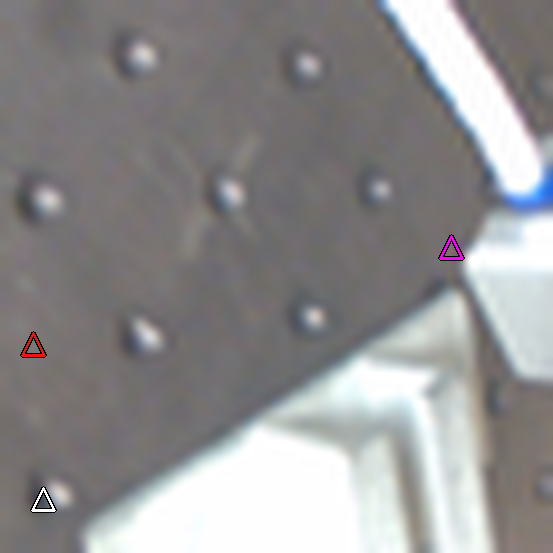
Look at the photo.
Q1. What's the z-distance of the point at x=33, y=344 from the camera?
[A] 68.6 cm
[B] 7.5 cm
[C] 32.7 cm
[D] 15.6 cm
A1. [D]

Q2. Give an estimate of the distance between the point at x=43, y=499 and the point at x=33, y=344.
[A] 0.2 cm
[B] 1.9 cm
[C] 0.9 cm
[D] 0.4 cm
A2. [B]

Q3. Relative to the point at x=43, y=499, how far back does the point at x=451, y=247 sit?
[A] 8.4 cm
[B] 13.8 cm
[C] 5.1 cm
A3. [C]

